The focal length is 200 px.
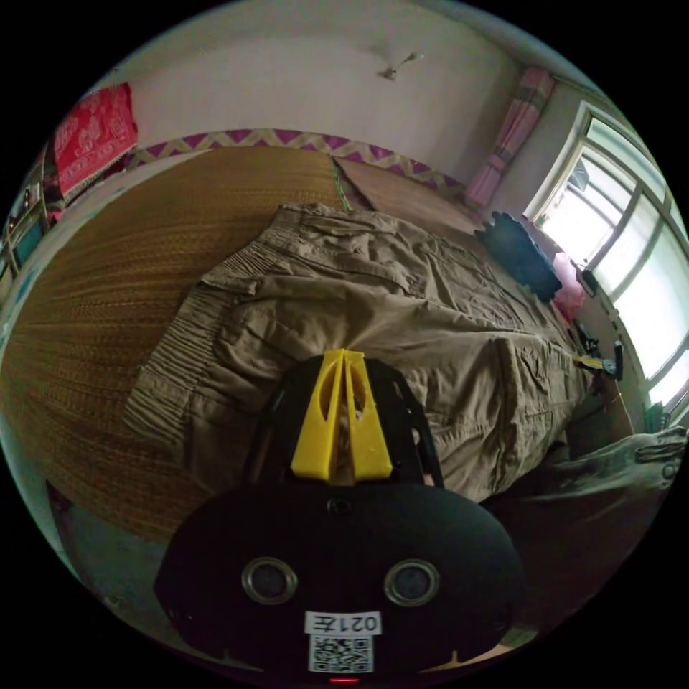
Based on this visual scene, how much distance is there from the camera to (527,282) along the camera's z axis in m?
0.679

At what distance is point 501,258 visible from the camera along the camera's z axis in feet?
2.407

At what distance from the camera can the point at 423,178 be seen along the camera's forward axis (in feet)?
5.648

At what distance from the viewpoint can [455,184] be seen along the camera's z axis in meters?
1.767

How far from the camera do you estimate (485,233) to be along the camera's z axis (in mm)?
803

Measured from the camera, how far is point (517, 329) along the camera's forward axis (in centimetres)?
43.5
